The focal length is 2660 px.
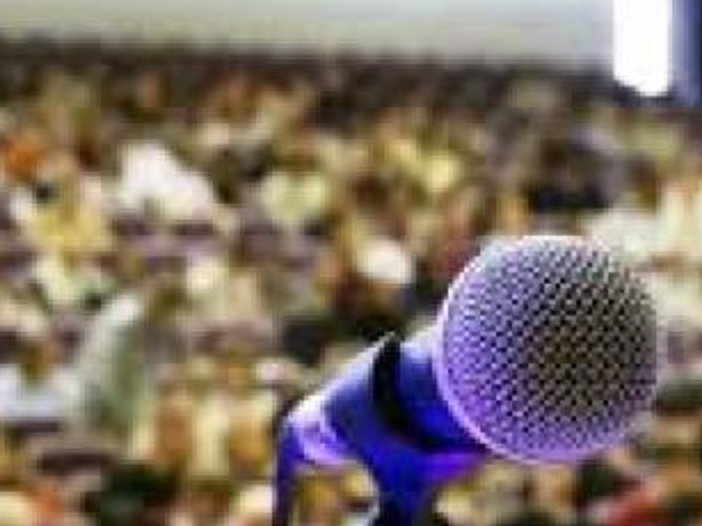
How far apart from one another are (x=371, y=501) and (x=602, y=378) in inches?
7.2

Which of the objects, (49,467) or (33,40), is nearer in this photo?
(49,467)

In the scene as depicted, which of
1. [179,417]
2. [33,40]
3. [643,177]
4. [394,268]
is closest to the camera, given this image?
[179,417]

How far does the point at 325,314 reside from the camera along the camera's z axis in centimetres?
1070

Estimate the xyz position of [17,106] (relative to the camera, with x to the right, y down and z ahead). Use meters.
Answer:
(-2.06, -0.97, 16.56)

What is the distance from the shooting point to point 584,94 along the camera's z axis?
65.4 ft

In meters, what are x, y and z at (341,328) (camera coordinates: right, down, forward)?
(-0.04, 0.26, 10.66)

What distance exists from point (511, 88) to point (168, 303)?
1033cm

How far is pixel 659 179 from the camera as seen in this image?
1449cm

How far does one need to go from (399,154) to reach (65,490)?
716 centimetres

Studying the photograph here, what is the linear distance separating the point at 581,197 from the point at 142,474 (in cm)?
699

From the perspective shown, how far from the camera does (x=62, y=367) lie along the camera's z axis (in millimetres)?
10517

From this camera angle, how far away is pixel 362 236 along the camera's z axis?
12.7m

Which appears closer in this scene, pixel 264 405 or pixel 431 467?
pixel 431 467

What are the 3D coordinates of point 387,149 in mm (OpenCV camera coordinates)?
(213, -657, 15458)

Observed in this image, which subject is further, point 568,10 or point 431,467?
point 568,10

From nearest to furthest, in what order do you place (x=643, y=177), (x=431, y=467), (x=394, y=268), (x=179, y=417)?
(x=431, y=467), (x=179, y=417), (x=394, y=268), (x=643, y=177)

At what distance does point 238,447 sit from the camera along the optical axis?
828cm

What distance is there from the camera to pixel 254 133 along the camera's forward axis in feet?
53.4

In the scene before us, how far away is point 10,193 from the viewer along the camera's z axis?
1421cm

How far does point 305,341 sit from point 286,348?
0.30 feet

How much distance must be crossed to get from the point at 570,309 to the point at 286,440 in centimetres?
30

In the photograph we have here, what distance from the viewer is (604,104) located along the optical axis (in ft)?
62.5
